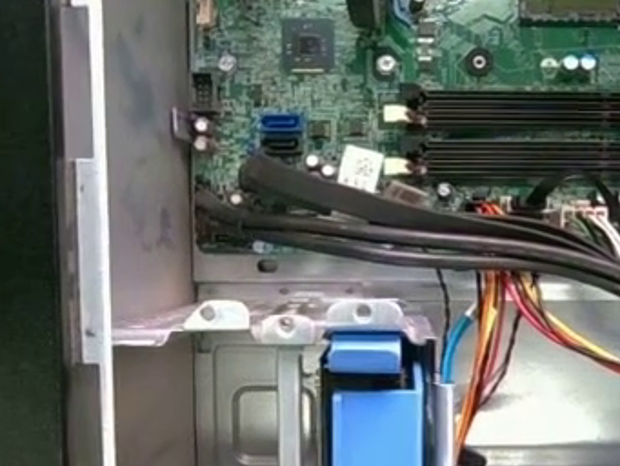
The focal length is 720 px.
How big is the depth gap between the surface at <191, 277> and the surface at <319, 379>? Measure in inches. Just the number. 5.8
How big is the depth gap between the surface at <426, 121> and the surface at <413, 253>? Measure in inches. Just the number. 2.5
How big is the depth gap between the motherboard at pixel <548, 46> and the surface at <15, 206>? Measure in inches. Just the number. 5.6
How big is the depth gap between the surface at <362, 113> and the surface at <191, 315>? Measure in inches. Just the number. 5.4
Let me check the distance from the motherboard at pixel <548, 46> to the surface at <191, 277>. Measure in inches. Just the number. 7.1
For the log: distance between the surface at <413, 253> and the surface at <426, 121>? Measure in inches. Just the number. 3.3
